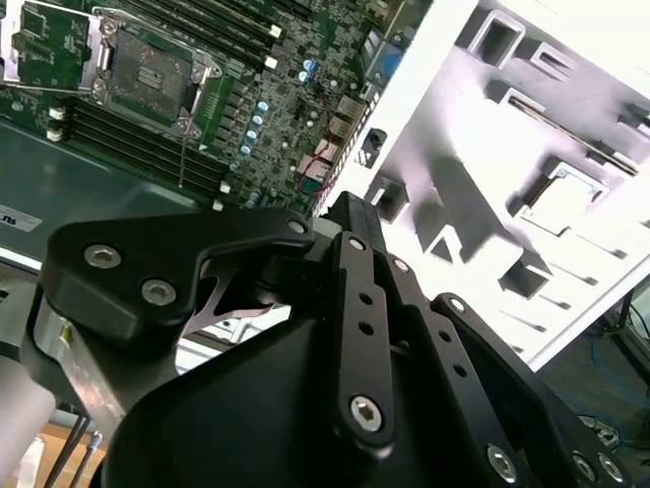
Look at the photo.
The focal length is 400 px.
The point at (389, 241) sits 418 mm from the camera.
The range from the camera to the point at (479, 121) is 345 mm.
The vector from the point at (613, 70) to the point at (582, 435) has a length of 347 mm.
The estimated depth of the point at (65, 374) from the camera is 78 mm.
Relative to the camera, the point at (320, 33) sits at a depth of 302 mm.
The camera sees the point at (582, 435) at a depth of 84 mm.
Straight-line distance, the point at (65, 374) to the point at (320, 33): 293 mm.
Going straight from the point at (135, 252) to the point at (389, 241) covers 356 mm.
